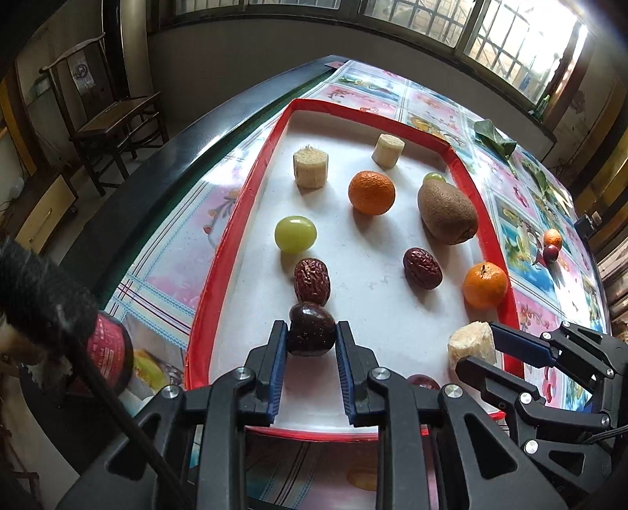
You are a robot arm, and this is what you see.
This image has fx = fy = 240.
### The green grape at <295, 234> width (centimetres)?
It's about 2.7 cm across.

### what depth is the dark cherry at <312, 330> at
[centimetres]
Around 11.0 cm.

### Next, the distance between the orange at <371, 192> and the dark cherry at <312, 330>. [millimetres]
roughly 102 mm

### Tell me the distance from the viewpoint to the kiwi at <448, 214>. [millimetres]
159 mm, roughly.

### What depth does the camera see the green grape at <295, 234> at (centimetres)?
The green grape at <295, 234> sits about 14.4 cm away.

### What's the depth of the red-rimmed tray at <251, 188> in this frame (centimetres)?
Somewhere near 15.5 cm.

